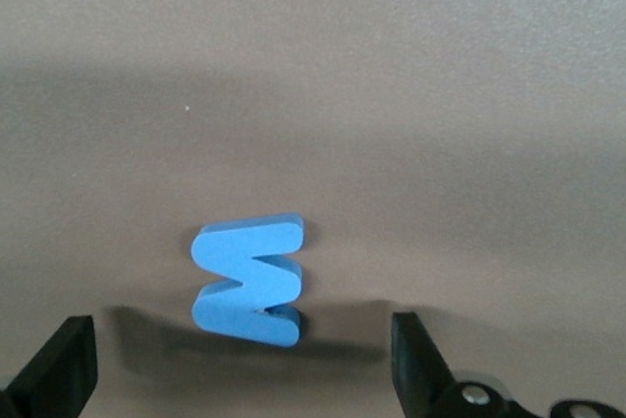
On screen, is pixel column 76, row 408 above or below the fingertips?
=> below
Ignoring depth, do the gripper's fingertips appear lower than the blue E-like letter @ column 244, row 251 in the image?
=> yes
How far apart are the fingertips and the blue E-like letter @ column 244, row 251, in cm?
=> 3.6 cm
